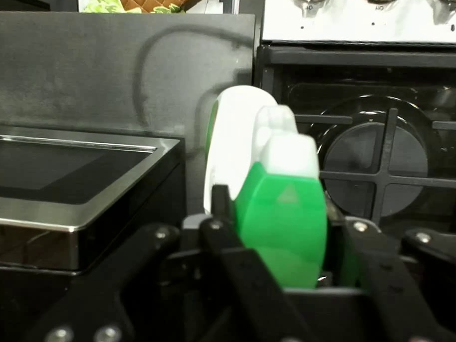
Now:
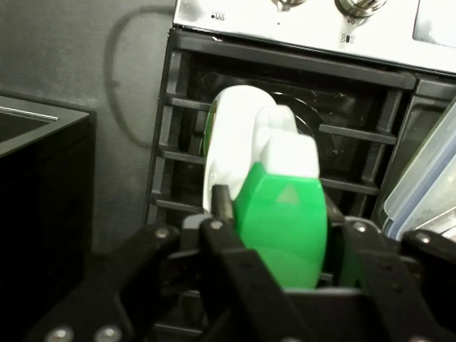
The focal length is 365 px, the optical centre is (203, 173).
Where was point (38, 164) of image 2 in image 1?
[151, 193]
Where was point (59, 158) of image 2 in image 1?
[164, 186]
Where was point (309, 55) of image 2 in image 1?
[411, 50]
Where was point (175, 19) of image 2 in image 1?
[264, 36]
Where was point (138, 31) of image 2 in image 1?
[219, 54]
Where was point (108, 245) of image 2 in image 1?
hidden
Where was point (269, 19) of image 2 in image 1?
[362, 21]
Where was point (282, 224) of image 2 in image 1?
moved
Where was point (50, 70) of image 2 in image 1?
[138, 104]
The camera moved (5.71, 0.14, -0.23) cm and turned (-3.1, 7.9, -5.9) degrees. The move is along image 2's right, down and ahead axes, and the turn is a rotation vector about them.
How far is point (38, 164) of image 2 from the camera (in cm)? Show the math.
In image 1: (151, 193)
Lens distortion: small
Without the rotation = (151, 193) rotated by (3.1, -7.9, 5.9) degrees = (98, 165)
Parallax in x = 98 - 38 = 60 px
Pixels from centre = 98 - 203 = -105 px
Depth = (focal length × move right - pixels from centre × move ahead) / parallax = (365 × 5.71 - (-105) × (-0.23)) / 60 = (2084.15 - 24.15) / 60 = 2060 / 60 = 34.3 cm
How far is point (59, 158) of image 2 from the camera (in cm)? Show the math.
In image 1: (164, 186)
Lens distortion: small
Without the rotation = (164, 186) rotated by (3.1, -7.9, 5.9) degrees = (112, 160)
Parallax in x = 112 - 59 = 53 px
Pixels from centre = 112 - 203 = -91 px
Depth = (focal length × move right - pixels from centre × move ahead) / parallax = (365 × 5.71 - (-91) × (-0.23)) / 53 = (2084.15 - 20.93) / 53 = 2063.22 / 53 = 38.9 cm
